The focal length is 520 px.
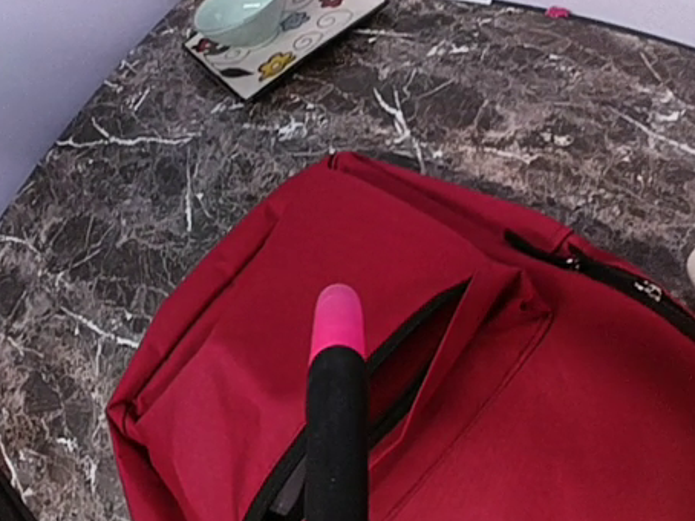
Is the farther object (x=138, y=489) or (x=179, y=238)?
(x=179, y=238)

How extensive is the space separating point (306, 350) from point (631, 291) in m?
0.170

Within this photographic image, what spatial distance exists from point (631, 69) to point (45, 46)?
0.770 meters

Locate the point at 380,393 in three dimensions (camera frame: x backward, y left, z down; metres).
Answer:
(-0.245, -0.016, 0.063)

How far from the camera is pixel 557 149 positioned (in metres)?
0.413

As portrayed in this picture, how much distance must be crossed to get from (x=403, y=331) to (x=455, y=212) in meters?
0.123

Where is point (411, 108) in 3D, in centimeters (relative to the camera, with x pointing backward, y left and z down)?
(-48.4, -6.1, -14.5)

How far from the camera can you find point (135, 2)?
757mm

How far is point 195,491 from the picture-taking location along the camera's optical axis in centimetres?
26.0

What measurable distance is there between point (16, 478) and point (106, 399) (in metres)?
0.145

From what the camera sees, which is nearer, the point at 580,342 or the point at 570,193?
the point at 580,342

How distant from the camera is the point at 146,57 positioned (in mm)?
707

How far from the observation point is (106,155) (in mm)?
613

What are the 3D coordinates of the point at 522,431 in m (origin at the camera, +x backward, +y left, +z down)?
(-0.239, -0.087, 0.083)

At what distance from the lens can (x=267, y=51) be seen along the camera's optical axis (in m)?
0.588

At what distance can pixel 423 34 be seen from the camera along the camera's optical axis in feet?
1.751

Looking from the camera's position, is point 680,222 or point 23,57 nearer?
point 680,222

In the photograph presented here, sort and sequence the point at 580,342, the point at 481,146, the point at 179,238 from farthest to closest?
the point at 179,238 → the point at 481,146 → the point at 580,342

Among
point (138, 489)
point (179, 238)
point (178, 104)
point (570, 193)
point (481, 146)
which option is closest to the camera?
point (138, 489)

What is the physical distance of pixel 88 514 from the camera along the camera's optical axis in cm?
38.0

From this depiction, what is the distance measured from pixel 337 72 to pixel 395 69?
0.065m

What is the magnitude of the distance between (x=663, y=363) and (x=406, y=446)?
13.7 centimetres

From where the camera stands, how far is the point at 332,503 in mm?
100
